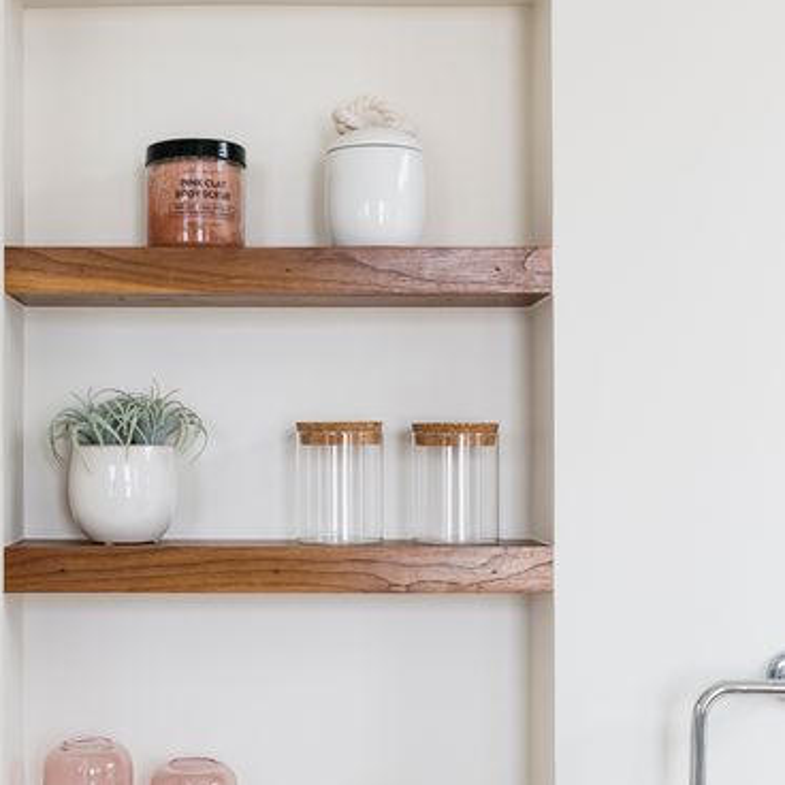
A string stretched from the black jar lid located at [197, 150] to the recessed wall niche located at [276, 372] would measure 0.19 m.
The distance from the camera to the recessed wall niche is 1.55 m.
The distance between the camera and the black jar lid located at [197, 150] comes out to 1.46 m.
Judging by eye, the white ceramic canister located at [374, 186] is 1.46 m from the camera.
